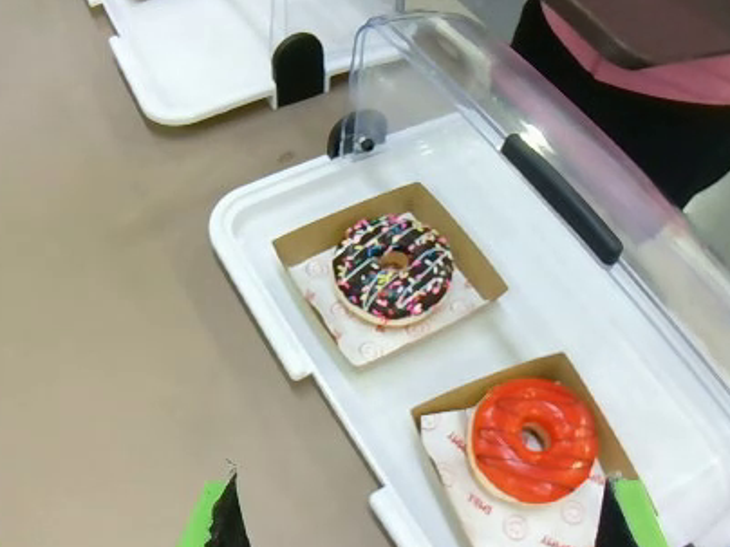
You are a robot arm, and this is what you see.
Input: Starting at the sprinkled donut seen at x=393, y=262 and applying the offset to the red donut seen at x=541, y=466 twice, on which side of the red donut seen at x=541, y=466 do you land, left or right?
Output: Right.
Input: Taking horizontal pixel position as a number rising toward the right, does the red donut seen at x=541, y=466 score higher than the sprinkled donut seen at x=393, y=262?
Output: Yes.
